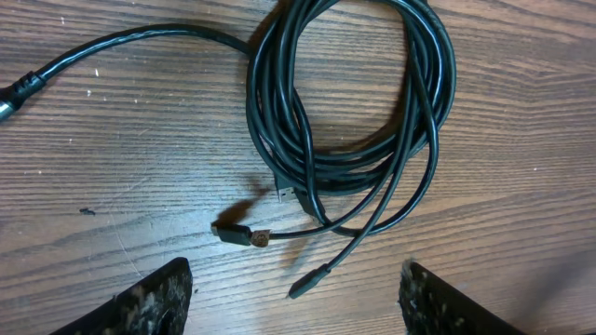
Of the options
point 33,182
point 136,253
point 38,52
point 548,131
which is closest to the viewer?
point 38,52

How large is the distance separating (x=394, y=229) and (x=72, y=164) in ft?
0.669

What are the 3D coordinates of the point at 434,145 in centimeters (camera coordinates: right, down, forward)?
(7.3, -1.2, 16.4)

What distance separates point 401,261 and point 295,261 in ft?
0.286

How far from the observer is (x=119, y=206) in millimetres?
170

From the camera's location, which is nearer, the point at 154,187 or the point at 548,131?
the point at 154,187

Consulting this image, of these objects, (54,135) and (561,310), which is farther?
(561,310)

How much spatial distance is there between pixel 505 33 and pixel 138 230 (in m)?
0.242

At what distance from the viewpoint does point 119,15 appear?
131mm

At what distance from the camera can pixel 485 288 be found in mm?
278

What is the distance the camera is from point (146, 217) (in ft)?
0.580

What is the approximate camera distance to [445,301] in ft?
0.226

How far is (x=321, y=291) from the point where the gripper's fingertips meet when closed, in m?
0.154

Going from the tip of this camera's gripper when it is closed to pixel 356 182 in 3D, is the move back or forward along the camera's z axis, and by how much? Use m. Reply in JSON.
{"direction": "forward", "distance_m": 0.076}

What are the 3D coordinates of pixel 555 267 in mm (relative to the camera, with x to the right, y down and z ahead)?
(246, 95, 287)

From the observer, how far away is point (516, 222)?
246 mm

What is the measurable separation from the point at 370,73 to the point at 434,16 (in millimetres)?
40

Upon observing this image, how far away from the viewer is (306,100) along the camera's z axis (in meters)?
0.165

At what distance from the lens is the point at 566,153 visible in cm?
22.2

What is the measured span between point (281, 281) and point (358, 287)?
0.064 m

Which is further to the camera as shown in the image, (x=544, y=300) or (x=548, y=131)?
(x=544, y=300)

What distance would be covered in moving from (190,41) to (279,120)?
0.056 metres

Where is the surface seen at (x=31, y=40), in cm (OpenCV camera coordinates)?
(-11.5, -5.5, 12.9)

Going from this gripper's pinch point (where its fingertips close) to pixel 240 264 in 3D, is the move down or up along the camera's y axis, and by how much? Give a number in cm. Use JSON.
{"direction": "down", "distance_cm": 3.2}

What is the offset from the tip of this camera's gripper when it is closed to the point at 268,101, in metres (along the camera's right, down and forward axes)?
(-0.013, -0.063, 0.040)

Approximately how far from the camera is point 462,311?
2.50 inches

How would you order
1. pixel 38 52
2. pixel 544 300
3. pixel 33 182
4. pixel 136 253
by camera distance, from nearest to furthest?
pixel 38 52, pixel 33 182, pixel 136 253, pixel 544 300
